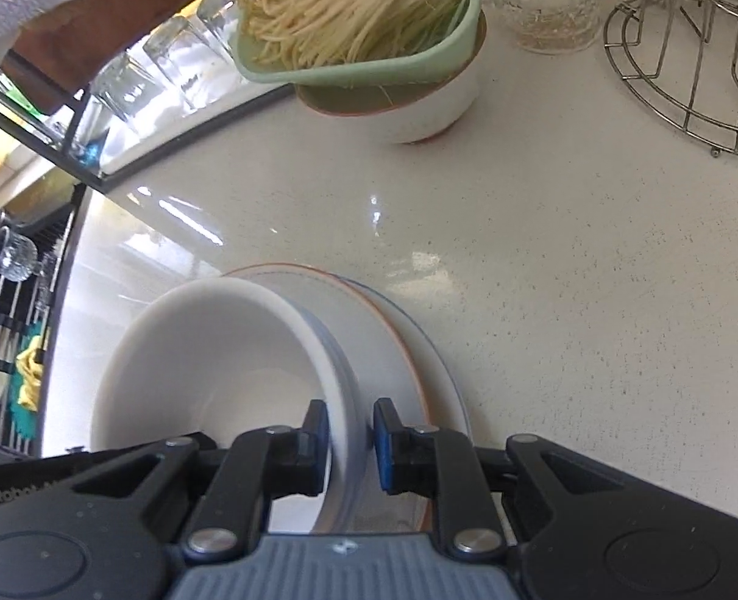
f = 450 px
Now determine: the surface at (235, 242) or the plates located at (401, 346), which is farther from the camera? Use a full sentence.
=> Measured from the camera, the farther of the surface at (235, 242) and the plates located at (401, 346) is the surface at (235, 242).
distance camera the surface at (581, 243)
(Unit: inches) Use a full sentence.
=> Relative to the camera, the surface at (581, 243) sits at a depth of 8.5 inches.
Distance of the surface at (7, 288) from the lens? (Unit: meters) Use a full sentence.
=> Measured from the camera, the surface at (7, 288) is 0.537 meters away.
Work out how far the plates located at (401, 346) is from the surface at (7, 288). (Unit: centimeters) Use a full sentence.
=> The plates located at (401, 346) and the surface at (7, 288) are 68.3 centimeters apart.
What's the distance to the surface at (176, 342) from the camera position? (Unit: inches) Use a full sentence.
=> Relative to the camera, the surface at (176, 342) sits at a depth of 6.6 inches.
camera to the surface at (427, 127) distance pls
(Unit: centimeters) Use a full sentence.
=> Measured from the camera, the surface at (427, 127) is 23.8 centimeters away.
